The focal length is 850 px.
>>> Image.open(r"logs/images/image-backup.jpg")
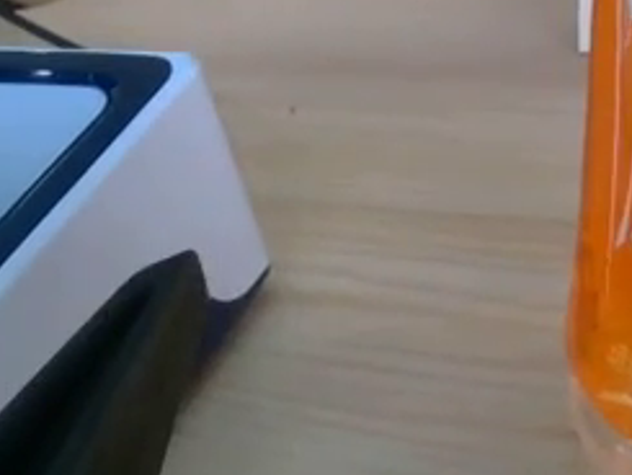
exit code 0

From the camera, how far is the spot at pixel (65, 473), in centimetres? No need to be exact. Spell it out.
Nine centimetres.
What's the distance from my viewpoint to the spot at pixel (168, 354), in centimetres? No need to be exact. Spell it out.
Eleven centimetres.
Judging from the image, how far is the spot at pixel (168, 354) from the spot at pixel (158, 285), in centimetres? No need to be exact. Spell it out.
One centimetre.
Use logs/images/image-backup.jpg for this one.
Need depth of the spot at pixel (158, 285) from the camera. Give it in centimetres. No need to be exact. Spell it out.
Twelve centimetres.
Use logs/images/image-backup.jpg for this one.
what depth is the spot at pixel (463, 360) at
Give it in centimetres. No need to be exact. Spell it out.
Twenty-two centimetres.
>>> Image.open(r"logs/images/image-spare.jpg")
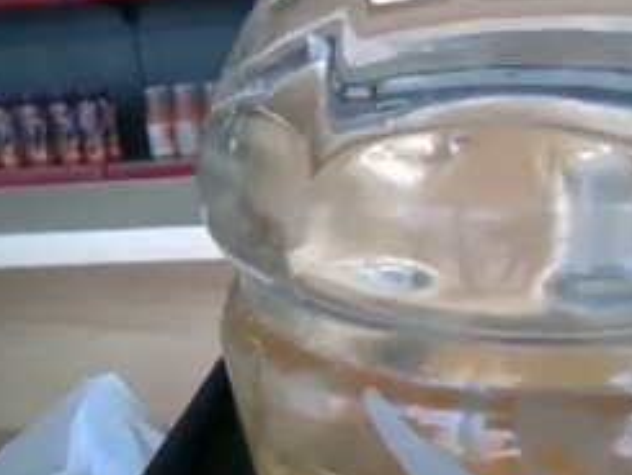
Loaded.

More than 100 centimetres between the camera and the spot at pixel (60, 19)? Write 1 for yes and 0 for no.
1
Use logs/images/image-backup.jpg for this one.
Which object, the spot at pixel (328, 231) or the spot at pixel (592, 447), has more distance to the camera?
The spot at pixel (328, 231).
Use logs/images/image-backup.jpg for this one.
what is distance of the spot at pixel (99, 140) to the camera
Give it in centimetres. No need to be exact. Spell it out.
Twenty centimetres.
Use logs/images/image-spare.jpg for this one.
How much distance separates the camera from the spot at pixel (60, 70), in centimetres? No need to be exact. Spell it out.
Two hundred thirteen centimetres.
